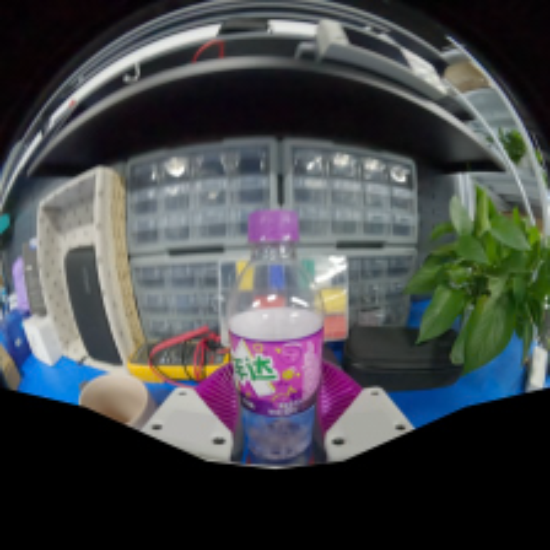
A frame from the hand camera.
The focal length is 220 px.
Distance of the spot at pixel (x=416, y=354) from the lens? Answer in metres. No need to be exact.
0.23 m
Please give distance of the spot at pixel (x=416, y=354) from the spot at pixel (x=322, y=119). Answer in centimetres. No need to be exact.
43 cm
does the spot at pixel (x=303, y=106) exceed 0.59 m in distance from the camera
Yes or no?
No
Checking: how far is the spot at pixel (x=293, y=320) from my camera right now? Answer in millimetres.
95 mm
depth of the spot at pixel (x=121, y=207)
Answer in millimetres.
282 mm
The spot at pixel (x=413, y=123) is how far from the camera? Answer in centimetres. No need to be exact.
25 cm
